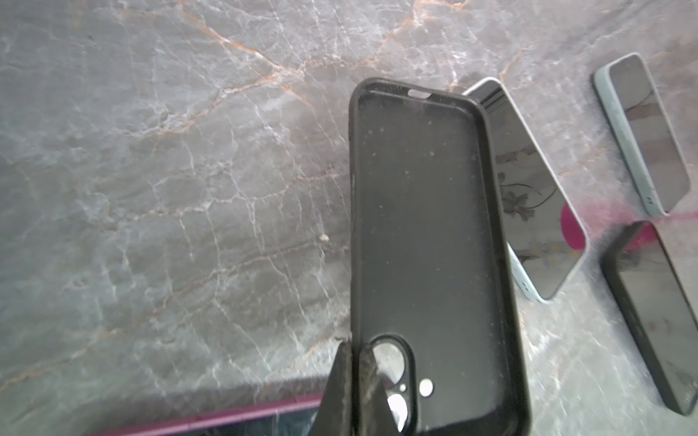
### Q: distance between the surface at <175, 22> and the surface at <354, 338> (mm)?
Close to 171 mm.

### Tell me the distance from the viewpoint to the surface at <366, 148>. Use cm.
It's roughly 11.3 cm from the lens.

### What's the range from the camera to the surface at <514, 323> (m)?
The depth is 0.111 m.

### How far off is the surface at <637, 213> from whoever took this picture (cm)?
I'd estimate 23.7 cm.

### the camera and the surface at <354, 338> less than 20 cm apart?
Yes

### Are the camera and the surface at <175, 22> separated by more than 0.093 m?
Yes

